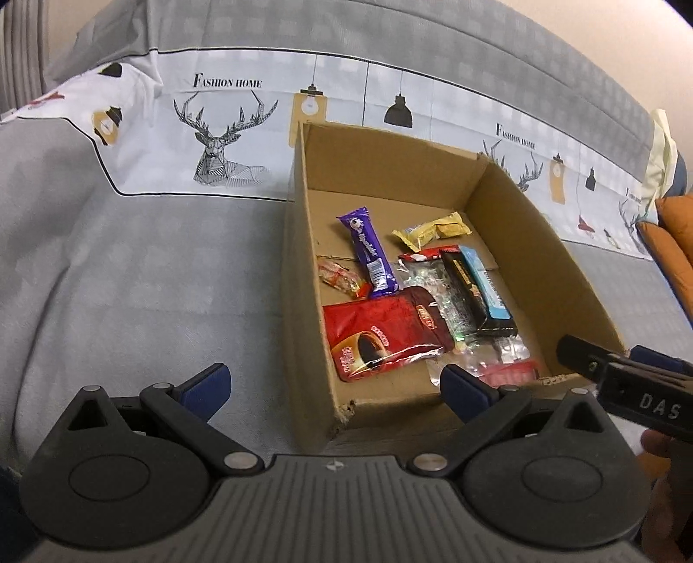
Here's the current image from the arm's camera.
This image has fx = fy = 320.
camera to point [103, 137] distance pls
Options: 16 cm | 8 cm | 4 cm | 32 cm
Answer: 32 cm
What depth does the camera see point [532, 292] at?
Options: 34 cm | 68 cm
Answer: 34 cm
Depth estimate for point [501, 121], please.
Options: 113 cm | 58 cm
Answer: 58 cm
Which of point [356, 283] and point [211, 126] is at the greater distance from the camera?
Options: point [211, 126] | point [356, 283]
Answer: point [211, 126]
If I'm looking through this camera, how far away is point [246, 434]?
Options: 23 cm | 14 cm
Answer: 23 cm
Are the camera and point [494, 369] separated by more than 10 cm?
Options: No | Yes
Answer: Yes
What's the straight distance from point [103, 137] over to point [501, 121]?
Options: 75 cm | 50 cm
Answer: 75 cm
